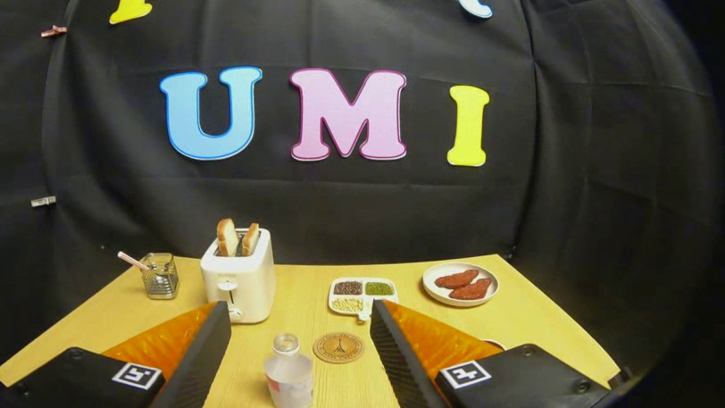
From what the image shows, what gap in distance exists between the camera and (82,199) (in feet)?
2.068

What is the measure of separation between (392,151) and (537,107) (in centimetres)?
68.3

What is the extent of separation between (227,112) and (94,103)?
48.1cm

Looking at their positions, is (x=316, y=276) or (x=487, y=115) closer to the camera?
(x=316, y=276)

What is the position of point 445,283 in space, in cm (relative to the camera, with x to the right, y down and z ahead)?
(21.1, 22.2, 67.8)

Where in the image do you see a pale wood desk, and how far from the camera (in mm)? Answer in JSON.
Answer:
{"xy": [522, 325], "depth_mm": 501}

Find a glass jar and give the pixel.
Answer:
(160, 275)

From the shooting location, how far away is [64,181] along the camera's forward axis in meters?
0.593

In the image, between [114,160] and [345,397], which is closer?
[345,397]

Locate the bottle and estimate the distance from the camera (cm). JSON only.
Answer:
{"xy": [289, 373], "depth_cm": 27.7}

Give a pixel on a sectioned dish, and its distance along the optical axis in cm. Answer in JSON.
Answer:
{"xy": [362, 294], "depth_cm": 64.1}

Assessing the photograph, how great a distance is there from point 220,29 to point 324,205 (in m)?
0.690

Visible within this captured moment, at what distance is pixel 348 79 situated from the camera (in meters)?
0.768

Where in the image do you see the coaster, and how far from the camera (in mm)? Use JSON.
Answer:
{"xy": [338, 347], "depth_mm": 464}

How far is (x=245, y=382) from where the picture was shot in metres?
0.344

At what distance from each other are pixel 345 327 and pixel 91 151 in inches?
36.82

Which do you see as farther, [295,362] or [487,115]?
[487,115]

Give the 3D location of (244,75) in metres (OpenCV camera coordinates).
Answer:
(-0.317, -0.413, 0.693)

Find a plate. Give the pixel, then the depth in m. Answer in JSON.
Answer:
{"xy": [460, 284], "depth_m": 0.670}

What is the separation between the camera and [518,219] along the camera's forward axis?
3.462 ft

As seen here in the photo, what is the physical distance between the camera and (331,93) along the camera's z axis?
76.6 centimetres

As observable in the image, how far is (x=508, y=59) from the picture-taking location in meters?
0.886

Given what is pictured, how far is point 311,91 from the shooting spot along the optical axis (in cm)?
75.1
